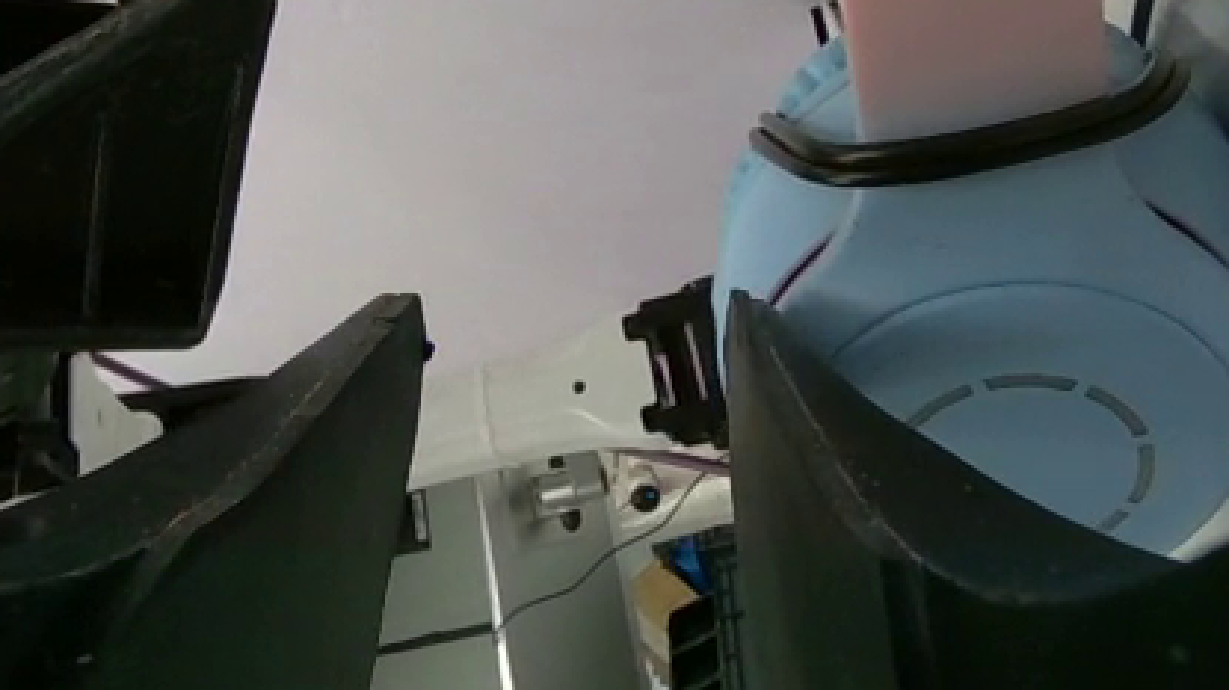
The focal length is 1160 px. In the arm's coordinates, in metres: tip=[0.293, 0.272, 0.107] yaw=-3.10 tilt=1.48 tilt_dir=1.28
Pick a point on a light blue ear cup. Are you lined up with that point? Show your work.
Light blue ear cup: at (1058, 315)
Where the gripper would land if it went straight down: (1072, 212)
Offset right in the picture ≈ 0.008 m
Offset up in the picture ≈ 0.009 m (measured parallel to the ground, though from here the point appears below the landing spot)
Picture right, in the arm's axes = (cos(yaw), sin(yaw)) = (cos(-3.10), sin(-3.10)) = (-0.999, -0.042)
Picture up, in the arm's axes = (-sin(yaw), cos(yaw)) = (0.042, -0.999)
Move = offset right * picture right + offset up * picture up = 0.008 * (-0.999, -0.042) + 0.009 * (0.042, -0.999) = (-0.008, -0.009) m
Goal = tip + move = (0.293, 0.272) + (-0.008, -0.009) = (0.285, 0.263) m
Distance to move = sqrt((-0.008)^2 + (-0.009)^2) = 0.012 m
Lined up (within 0.02 m)? 0.012 < 0.02, so yes
